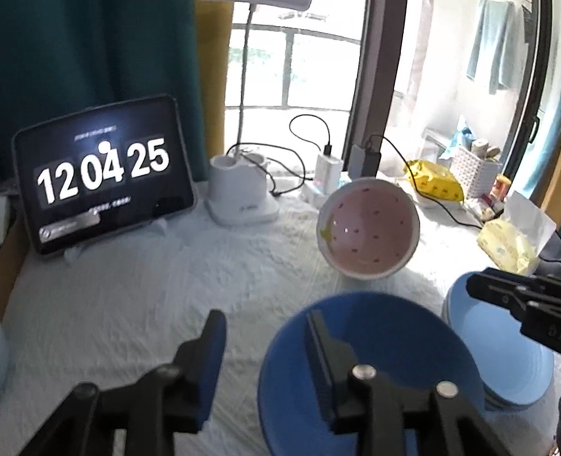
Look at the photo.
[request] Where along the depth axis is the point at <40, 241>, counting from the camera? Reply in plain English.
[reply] About 264 millimeters from the camera.
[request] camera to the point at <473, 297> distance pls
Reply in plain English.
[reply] I'd estimate 169 millimeters.
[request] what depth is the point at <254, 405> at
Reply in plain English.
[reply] Maybe 201 millimeters.
